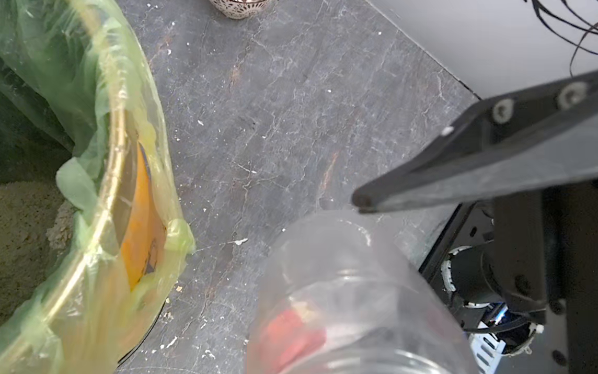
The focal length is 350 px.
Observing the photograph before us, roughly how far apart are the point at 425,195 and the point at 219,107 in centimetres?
40.0

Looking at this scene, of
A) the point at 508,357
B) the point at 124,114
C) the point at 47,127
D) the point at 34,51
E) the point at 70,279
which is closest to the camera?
the point at 70,279

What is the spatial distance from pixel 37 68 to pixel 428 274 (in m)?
0.438

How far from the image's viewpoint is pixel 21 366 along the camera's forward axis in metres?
0.098

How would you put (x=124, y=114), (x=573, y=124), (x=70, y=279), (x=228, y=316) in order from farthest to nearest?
(x=228, y=316), (x=124, y=114), (x=70, y=279), (x=573, y=124)

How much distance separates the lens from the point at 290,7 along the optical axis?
0.542 meters

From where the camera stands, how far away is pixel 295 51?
517 millimetres

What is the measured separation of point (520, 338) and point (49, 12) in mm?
557

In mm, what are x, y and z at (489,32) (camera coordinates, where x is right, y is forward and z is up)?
(279, 580, 214)

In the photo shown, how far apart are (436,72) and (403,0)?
134 mm

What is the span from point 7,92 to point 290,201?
0.974 ft

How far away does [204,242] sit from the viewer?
388mm

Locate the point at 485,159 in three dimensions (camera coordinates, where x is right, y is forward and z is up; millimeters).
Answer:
(43, 89, 6)

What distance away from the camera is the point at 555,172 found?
87mm

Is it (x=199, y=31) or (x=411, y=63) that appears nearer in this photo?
(x=199, y=31)

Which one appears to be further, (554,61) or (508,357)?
(554,61)

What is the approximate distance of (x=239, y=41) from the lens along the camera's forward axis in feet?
1.625

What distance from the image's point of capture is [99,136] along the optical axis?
13.8 centimetres

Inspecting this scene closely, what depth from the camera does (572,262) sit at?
0.133 meters

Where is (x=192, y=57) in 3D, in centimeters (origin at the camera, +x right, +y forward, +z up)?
(-14.5, 46.5, 16.0)

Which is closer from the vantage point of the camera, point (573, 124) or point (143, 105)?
point (573, 124)

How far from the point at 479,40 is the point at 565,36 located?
0.338ft

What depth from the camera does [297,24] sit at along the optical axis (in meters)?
0.535
